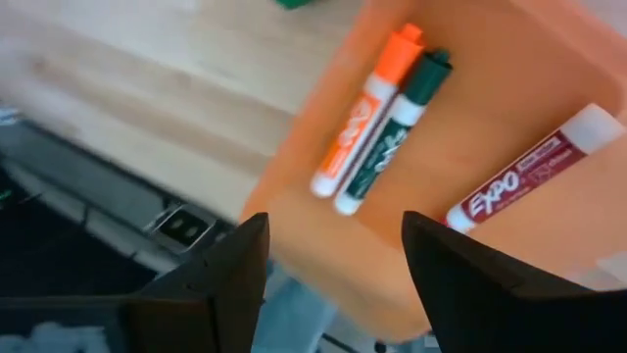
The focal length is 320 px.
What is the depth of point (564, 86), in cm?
14.9
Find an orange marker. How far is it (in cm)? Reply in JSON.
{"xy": [404, 47], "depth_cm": 16.0}
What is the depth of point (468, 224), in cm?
18.5
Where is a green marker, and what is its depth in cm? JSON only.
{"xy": [408, 108], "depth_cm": 17.0}
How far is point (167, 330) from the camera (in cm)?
4.4
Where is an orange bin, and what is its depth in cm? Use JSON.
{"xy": [539, 57], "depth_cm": 14.7}
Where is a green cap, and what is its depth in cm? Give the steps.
Pixel: (434, 69)
Endpoints: (410, 100), (445, 51)
Span in the image = √((445 - 410)² + (100 - 51)²) = 60 px
Real span ≈ 2.9 cm
Depth = focal length · real span / span in the image = 320 · 2.9 / 60 = 15.5 cm
